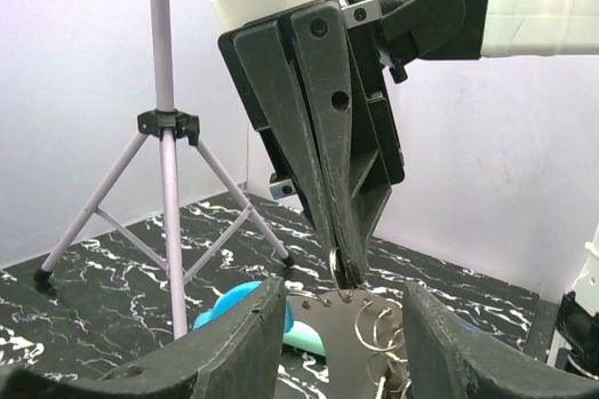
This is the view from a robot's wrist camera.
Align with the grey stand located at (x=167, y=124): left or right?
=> left
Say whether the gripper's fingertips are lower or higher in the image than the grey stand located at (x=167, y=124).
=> lower
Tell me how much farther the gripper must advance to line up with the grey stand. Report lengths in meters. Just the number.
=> 0.330
